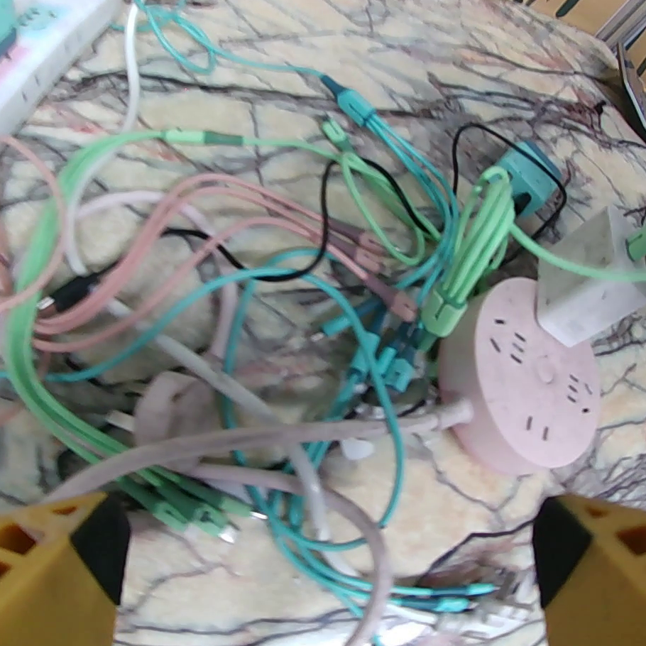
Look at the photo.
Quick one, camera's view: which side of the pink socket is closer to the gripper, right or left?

left

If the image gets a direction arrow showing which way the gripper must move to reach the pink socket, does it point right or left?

right

